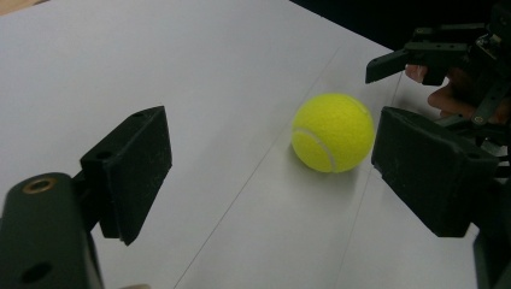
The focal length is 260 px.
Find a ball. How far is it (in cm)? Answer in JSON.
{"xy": [334, 134], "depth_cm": 18.8}
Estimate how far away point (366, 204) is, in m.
0.23
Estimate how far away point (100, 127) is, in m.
0.21
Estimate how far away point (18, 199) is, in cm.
5.9
